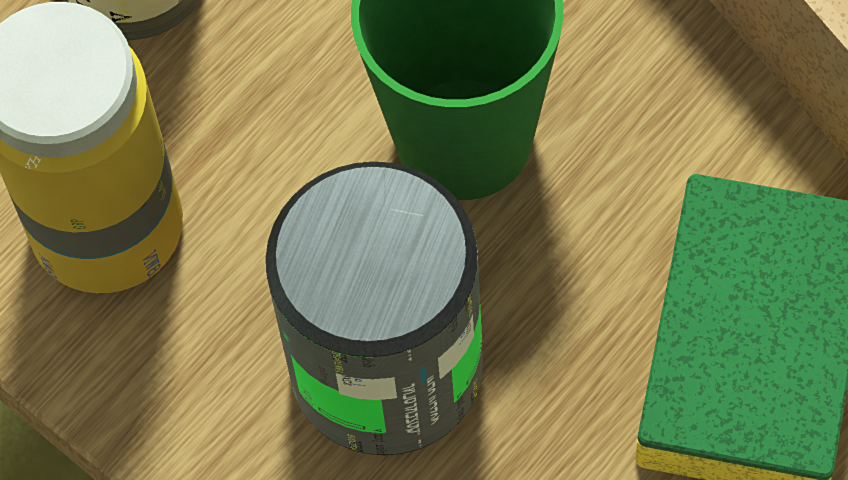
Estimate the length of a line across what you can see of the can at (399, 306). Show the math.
Actual span ~ 7.2 cm
Edge pixels: (275, 314), (479, 301)
Apparent span = sqrt((479 - 275)**2 + (314 - 301)**2) = 204 px
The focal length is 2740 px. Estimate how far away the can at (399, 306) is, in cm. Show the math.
Depth = focal length * actual span / apparent span = 2740 * 7.2 / 204 = 96.7 cm
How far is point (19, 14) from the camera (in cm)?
96.4
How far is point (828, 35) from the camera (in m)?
1.022
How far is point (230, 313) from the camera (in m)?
1.061
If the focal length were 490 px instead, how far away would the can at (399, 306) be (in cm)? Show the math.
Depth = focal length * actual span / apparent span = 490 * 7.2 / 204 = 17.3 cm
